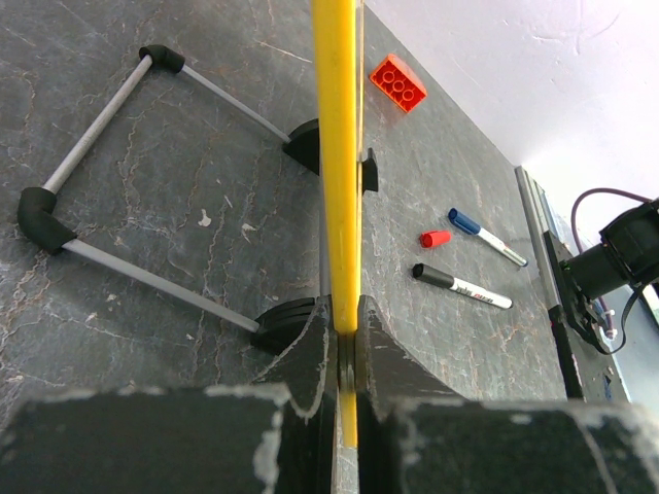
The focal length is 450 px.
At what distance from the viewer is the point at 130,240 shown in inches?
7.51

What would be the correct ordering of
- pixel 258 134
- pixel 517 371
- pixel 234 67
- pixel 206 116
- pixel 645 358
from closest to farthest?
pixel 206 116 < pixel 258 134 < pixel 234 67 < pixel 517 371 < pixel 645 358

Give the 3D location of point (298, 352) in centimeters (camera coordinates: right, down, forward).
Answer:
(-0.7, 2.3, 9.7)

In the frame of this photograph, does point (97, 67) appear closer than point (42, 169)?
No

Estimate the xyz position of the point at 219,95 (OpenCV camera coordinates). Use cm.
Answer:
(-6.9, -9.6, 28.6)

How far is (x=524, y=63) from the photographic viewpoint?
28.00 inches

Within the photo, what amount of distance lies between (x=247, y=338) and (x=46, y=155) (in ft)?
0.366

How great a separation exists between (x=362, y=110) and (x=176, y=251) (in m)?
0.290

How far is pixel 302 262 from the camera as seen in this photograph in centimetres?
25.6

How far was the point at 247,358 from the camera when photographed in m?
0.198

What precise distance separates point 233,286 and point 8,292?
86mm

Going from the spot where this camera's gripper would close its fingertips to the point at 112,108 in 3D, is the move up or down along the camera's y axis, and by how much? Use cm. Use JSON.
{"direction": "up", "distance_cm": 8.3}

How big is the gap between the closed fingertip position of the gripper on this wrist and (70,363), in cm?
9.4

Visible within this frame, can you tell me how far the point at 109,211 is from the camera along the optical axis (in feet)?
0.629

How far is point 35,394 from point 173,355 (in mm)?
46

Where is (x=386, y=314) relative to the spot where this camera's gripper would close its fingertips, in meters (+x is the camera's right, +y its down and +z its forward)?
(0.030, 0.024, 0.132)

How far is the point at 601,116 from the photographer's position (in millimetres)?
739

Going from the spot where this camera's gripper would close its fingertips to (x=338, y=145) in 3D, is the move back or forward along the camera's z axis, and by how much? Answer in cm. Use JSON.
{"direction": "back", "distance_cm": 7.8}

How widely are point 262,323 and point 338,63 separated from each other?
0.508 feet

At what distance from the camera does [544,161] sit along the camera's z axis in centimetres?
80.7

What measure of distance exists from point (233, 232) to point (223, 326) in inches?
2.15

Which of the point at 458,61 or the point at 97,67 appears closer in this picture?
the point at 97,67

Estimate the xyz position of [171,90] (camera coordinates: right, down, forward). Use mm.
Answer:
(-90, -90, 261)

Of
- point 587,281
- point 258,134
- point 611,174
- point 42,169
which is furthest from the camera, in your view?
point 611,174

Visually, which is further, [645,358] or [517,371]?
[645,358]

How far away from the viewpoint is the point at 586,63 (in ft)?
2.274

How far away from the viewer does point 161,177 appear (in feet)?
0.722
